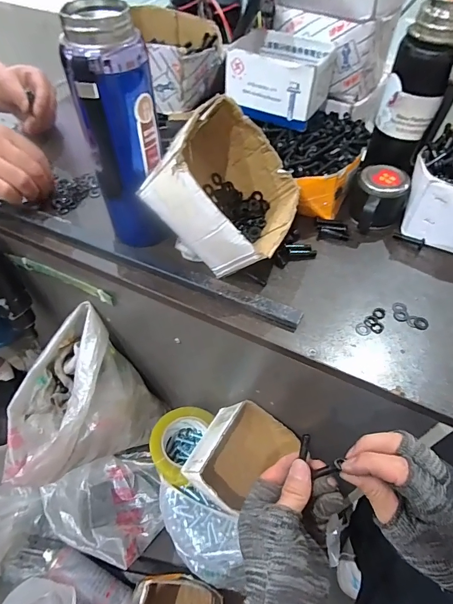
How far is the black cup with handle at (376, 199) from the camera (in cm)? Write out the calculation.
Edges: (379, 164), (379, 230)
Physical span ≈ 8.4 cm
Apparent span = 230 − 164 = 66 px
Focal length ≈ 370 px
Distance = focal length × physical span / apparent span = 370 × 8.4 / 66 = 47.1 cm
